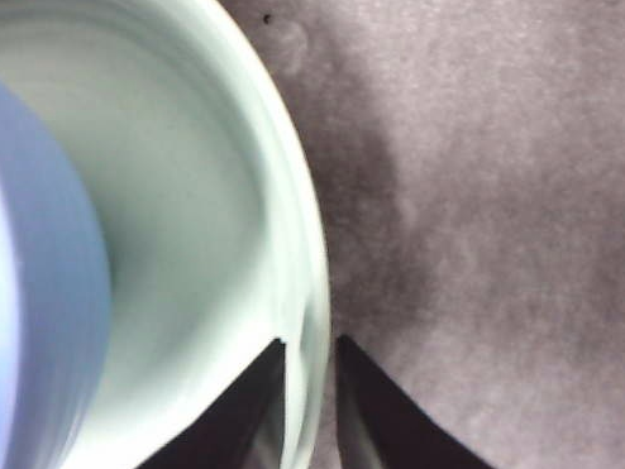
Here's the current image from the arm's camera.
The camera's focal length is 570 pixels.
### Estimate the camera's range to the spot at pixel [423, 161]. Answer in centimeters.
13.5 centimeters.

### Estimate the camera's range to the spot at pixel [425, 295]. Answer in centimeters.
13.5 centimeters.

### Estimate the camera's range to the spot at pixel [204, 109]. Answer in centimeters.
14.6 centimeters.

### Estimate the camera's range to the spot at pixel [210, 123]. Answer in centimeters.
14.6 centimeters.

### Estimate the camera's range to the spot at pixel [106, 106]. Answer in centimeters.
15.7 centimeters.

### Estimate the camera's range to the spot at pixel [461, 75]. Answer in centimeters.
13.3 centimeters.

